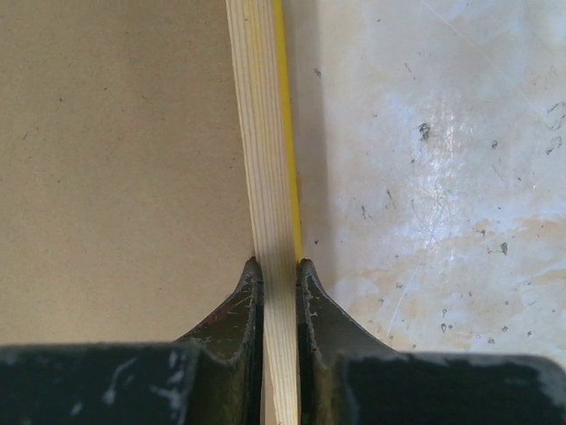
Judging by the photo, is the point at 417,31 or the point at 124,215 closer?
the point at 417,31

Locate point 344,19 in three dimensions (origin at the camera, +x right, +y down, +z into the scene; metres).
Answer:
(0.021, -0.066, 0.131)

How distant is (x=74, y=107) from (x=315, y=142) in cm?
9.3

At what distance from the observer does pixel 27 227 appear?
165 mm

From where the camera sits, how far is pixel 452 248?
149 mm

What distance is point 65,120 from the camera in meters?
0.150

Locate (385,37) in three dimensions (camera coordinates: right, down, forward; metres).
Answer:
(0.035, -0.060, 0.131)

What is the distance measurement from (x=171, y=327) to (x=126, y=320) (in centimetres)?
2.1

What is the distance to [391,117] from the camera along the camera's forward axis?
0.454 ft

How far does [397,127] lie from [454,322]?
3.38 inches

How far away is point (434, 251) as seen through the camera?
15.1 cm

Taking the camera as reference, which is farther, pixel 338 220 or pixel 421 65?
pixel 338 220

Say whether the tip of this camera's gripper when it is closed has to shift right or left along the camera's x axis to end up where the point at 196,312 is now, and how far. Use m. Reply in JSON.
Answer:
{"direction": "left", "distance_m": 0.038}

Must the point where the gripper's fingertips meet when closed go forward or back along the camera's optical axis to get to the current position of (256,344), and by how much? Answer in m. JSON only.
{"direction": "back", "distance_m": 0.076}

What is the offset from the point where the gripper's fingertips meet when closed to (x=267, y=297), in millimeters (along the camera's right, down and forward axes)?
(-5, 2, -46)

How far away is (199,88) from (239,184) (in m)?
0.038

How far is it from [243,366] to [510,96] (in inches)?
5.35

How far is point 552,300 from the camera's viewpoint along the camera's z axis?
150 mm

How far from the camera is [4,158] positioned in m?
0.157

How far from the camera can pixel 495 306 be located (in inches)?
6.07

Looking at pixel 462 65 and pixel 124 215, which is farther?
pixel 124 215

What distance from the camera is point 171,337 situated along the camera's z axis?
173mm

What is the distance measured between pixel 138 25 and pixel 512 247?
0.163m

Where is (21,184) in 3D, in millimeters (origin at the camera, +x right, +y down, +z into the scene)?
(-108, -11, 160)

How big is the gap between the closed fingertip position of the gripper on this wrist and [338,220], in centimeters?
2.8
